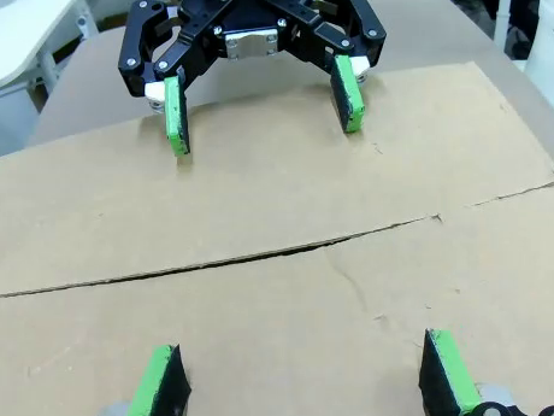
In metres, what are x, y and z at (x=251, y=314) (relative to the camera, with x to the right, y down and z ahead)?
(-0.009, 0.039, 0.156)

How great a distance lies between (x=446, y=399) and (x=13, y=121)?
200.7 centimetres

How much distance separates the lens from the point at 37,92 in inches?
73.08

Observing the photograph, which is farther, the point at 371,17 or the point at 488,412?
the point at 371,17

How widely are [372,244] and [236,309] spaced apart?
0.207 ft

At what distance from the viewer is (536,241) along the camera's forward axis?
0.159 m

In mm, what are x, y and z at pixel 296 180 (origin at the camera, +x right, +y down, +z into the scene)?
(10, -13, 212)

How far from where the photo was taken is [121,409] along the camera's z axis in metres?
0.102

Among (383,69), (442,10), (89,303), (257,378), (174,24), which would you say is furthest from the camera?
(442,10)

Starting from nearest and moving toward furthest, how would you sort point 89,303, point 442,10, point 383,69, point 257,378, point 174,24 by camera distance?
1. point 257,378
2. point 89,303
3. point 174,24
4. point 383,69
5. point 442,10

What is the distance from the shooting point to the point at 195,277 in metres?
0.170

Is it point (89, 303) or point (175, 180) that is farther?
point (175, 180)

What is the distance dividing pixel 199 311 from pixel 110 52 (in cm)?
55.5

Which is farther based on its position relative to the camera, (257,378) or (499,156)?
(499,156)

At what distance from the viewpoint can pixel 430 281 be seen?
15.5 centimetres

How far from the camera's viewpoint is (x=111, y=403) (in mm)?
136

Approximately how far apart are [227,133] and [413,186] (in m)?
0.106

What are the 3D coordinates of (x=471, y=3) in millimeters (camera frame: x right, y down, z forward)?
(1187, -1251, 2295)

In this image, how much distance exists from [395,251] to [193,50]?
5.95 inches

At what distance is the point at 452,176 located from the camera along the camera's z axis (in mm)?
201

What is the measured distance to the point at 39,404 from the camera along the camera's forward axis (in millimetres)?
135

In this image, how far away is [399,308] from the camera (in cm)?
15.0

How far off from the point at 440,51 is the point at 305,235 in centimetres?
40.3
